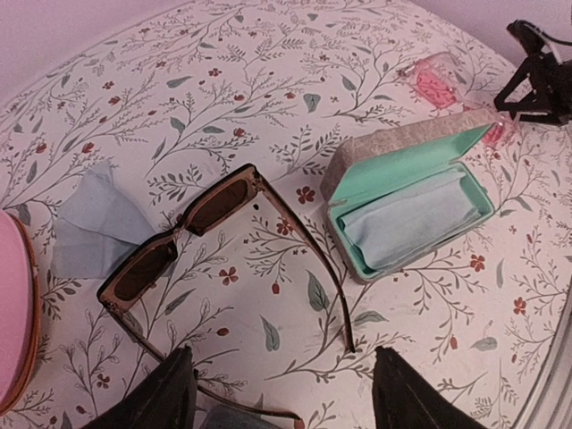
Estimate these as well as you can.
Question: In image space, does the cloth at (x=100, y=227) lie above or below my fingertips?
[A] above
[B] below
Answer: [A] above

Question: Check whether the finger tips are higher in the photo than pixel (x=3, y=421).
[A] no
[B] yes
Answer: [B] yes

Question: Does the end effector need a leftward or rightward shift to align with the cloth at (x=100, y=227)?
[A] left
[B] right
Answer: [A] left

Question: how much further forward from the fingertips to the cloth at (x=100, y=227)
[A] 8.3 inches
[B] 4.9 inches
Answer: [B] 4.9 inches

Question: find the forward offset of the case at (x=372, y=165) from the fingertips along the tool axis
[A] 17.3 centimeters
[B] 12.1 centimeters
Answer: [B] 12.1 centimeters

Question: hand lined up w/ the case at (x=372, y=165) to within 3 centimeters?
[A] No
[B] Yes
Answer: [A] No

